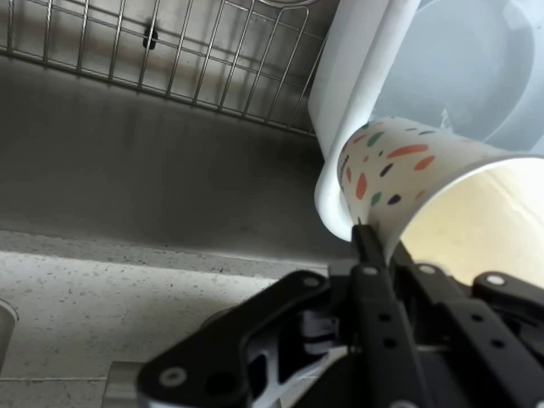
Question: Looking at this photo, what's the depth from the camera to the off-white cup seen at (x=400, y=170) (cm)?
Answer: 16 cm.

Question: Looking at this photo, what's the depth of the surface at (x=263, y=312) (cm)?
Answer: 10 cm.

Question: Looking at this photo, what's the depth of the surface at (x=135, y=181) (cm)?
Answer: 33 cm.

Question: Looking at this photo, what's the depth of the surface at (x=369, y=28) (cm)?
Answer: 29 cm.

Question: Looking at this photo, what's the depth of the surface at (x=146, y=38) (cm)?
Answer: 40 cm.

